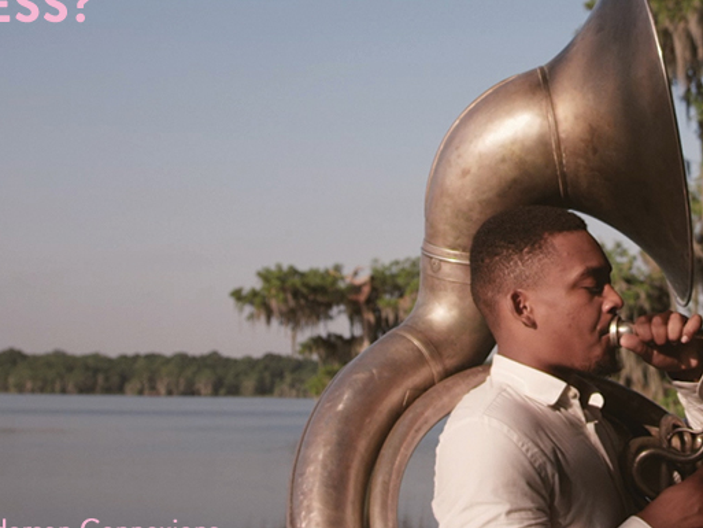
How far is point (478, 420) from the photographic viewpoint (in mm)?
1847

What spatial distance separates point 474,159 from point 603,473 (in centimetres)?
96

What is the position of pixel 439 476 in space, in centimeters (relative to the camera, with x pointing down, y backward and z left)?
(33, -185, -14)

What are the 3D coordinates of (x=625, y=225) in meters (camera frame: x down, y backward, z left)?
(-0.09, -2.71, -0.64)

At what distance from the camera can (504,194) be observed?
2700mm

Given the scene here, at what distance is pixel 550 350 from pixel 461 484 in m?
0.31

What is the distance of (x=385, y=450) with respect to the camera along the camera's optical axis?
107 inches

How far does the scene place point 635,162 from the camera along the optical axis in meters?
2.56

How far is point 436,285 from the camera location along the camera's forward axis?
2792mm

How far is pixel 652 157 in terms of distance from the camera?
254 cm

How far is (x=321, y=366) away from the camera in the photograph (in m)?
20.2

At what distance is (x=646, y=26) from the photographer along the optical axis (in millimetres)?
2486

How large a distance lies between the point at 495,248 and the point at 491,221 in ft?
0.28

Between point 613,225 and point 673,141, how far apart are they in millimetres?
357

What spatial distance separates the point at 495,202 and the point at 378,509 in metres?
0.73

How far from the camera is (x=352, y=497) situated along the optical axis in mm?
2667

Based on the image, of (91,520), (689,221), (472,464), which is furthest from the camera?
(91,520)

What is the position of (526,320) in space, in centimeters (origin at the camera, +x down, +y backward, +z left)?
(10, -200, -30)

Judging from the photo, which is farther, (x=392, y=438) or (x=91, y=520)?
(x=91, y=520)

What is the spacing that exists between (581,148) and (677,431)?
31.7 inches

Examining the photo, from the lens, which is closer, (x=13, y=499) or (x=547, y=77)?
(x=547, y=77)

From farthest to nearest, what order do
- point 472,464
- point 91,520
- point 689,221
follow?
point 91,520 > point 689,221 > point 472,464

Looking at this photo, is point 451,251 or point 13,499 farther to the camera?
point 13,499
